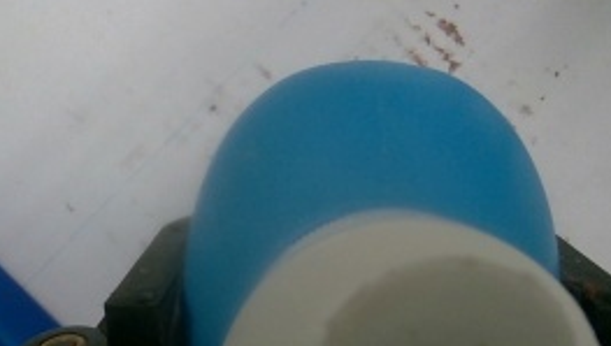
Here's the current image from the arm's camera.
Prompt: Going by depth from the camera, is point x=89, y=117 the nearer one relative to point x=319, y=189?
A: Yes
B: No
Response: B

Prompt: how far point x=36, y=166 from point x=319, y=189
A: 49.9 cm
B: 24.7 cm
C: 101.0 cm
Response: B

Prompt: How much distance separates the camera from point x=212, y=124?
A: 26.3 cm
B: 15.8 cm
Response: A

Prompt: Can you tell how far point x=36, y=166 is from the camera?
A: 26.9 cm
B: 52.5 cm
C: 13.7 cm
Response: A

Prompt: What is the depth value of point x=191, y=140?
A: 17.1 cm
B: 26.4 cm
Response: B

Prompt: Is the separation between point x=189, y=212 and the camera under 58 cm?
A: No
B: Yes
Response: B

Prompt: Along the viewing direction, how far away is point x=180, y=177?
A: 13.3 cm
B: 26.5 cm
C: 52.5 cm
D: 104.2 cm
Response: B

